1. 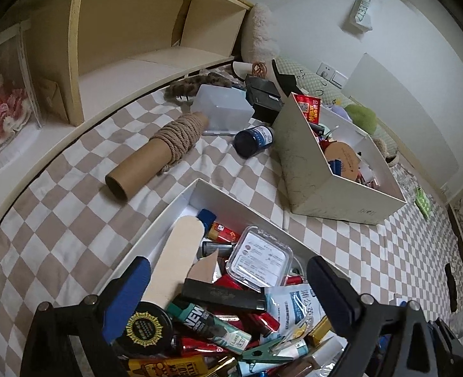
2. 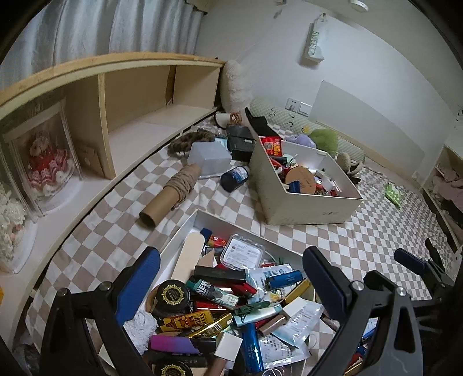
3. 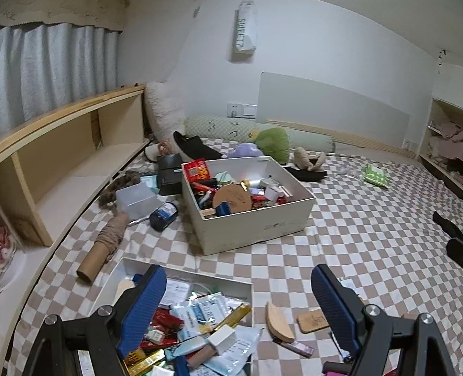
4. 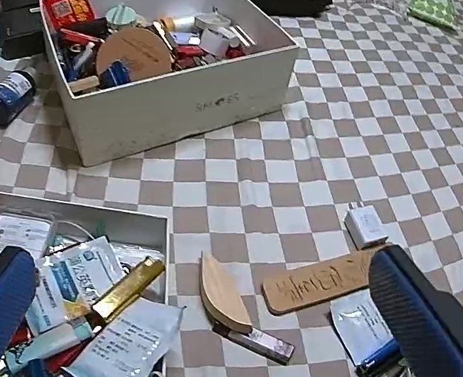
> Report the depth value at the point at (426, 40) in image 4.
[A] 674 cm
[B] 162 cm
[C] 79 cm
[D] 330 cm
C
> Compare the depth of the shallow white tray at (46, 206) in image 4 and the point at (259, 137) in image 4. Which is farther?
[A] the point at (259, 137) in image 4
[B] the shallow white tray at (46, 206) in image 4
A
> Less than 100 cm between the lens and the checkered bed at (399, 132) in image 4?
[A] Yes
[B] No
A
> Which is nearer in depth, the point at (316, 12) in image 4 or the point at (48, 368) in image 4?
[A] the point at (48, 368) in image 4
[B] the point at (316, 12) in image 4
A
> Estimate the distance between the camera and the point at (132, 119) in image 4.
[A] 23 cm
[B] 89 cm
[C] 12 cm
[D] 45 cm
D
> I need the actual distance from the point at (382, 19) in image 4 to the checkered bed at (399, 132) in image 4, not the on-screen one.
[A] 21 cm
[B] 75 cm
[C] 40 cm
C
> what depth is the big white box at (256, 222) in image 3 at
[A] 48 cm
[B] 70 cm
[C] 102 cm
A
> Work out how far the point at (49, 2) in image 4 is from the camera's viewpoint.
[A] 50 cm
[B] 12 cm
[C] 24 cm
A
